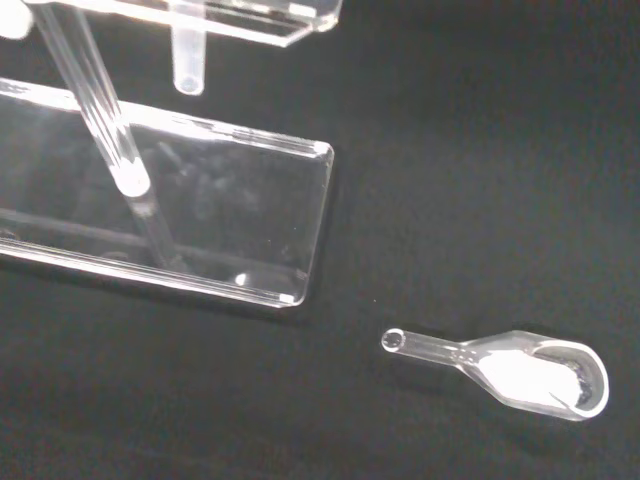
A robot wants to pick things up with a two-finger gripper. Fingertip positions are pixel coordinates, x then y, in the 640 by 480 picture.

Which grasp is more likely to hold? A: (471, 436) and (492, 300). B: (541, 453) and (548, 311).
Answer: B

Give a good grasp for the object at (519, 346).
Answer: [[540, 433], [543, 324]]

